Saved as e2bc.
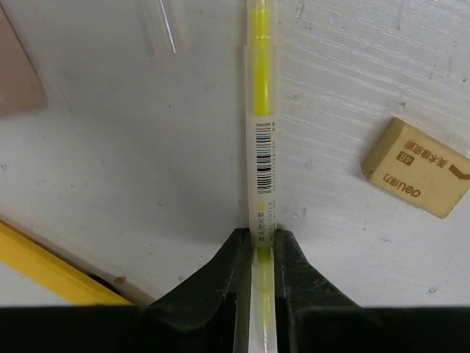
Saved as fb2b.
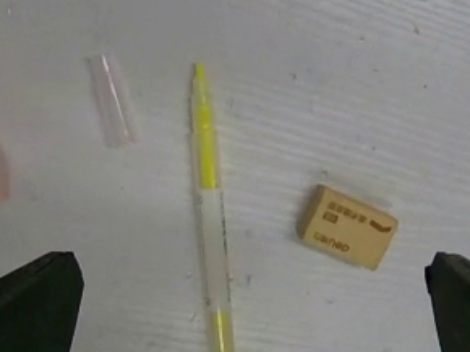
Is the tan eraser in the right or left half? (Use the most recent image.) right
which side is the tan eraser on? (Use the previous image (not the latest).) right
